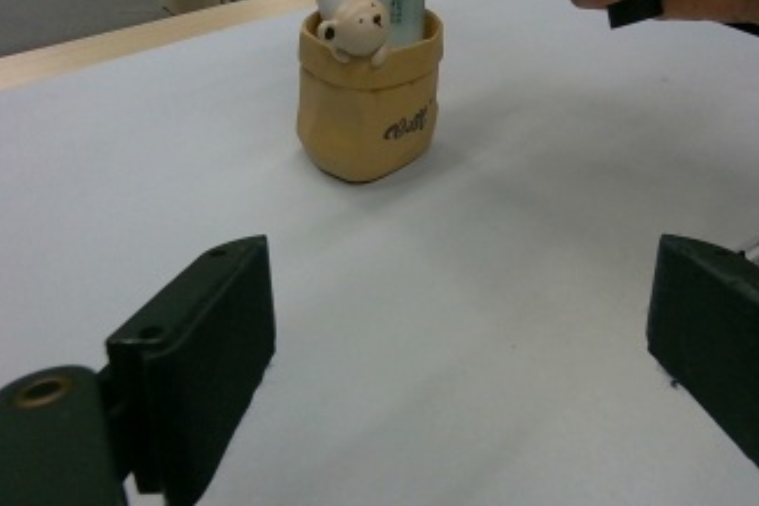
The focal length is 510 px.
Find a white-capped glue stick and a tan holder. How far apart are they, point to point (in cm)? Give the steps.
White-capped glue stick: pixel (407, 1), depth ~ 26.2 cm
Tan holder: pixel (365, 117), depth ~ 26.1 cm
Gap across the image ~ 6.5 cm
Depth gap = 26.2 - 26.1 = 0.1 cm
Total distance = sqrt(gap across the image**2 + depth gap**2) = sqrt(6.5**2 + 0.1**2) = 6.5 cm
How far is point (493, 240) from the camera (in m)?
0.267
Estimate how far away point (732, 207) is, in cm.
30.0
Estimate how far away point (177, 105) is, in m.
0.336
